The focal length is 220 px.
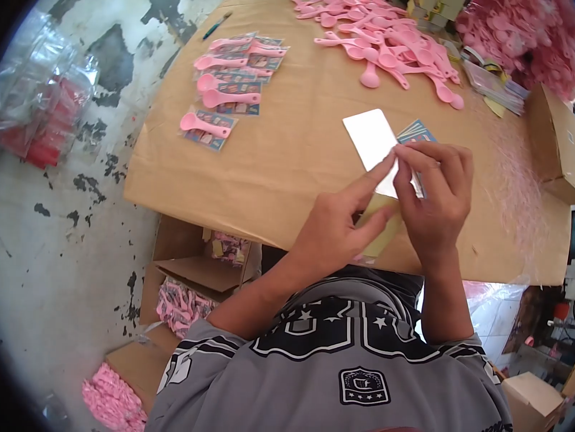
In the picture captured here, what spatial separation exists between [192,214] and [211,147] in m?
0.120

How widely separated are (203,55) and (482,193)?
63.2 cm

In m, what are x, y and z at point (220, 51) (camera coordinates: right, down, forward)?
(-0.155, -0.355, 0.368)

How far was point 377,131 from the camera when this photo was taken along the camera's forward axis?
31.8cm

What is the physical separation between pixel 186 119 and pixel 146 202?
0.180 meters

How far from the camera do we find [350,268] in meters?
0.481

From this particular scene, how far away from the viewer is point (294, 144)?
13.43 inches

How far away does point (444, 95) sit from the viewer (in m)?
0.293

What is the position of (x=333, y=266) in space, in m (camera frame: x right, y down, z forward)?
(0.048, 0.054, 0.228)

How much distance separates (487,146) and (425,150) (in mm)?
269

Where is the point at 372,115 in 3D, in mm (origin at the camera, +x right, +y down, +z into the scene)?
(139, -167, 320)

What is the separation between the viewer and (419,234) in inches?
8.15

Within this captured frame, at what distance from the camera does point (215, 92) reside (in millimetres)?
343

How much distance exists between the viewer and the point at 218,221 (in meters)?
0.345

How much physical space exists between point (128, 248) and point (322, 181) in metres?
1.204

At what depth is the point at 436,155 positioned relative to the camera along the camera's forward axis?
0.173 metres

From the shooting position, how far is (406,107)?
314 mm

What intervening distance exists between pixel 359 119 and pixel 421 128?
0.115 meters
